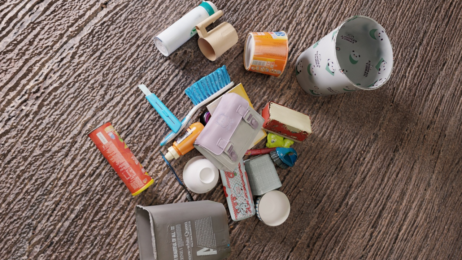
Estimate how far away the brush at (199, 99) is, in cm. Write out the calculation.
Edge pixels: (160, 143), (230, 80)
Physical span across the line of sight: about 29.3 cm
Span in the image = sqrt((230 - 160)^2 + (143 - 80)^2) = 94 px
Focal length: about 330 px
Depth = focal length * physical span / span in the image = 330 * 29.3 / 94 = 102.9 cm
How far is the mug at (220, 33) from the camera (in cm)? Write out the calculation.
Edge pixels: (199, 49), (232, 26)
Physical span across the line of sight: about 12.7 cm
Span in the image = sqrt((232 - 199)^2 + (49 - 26)^2) = 40 px
Depth = focal length * physical span / span in the image = 330 * 12.7 / 40 = 104.8 cm
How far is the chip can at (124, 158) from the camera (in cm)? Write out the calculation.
Edge pixels: (97, 127), (144, 189)
Physical span across the line of sight: about 22.0 cm
Span in the image = sqrt((144 - 97)^2 + (189 - 127)^2) = 78 px
Depth = focal length * physical span / span in the image = 330 * 22.0 / 78 = 93.1 cm
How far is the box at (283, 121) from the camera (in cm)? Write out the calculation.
Edge pixels: (261, 113), (311, 132)
Physical span across the line of sight: about 18.0 cm
Span in the image = sqrt((311 - 261)^2 + (132 - 113)^2) = 53 px
Depth = focal length * physical span / span in the image = 330 * 18.0 / 53 = 112.1 cm
